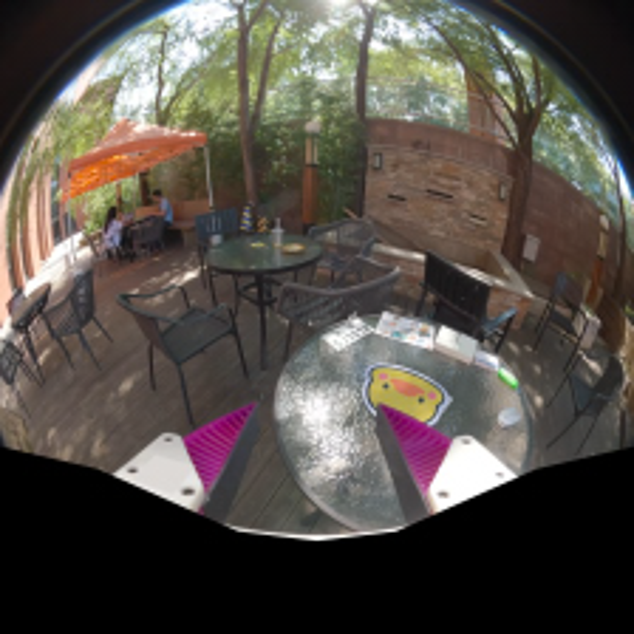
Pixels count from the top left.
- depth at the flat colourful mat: 0.6 m
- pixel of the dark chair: (454, 287)
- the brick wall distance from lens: 3.3 m
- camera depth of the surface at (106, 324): 2.0 m
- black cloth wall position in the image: no black cloth wall visible
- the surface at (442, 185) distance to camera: 3.3 m
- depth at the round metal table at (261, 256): 1.5 m
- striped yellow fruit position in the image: not in the image
